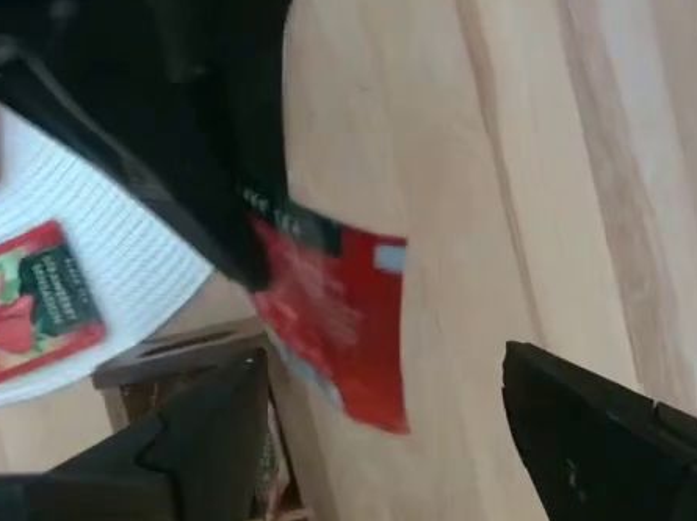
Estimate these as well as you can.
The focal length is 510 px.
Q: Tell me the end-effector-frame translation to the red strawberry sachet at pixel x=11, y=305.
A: left 17.4cm, down 4.8cm, forward 13.6cm
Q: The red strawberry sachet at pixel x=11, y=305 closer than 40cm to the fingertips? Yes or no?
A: yes
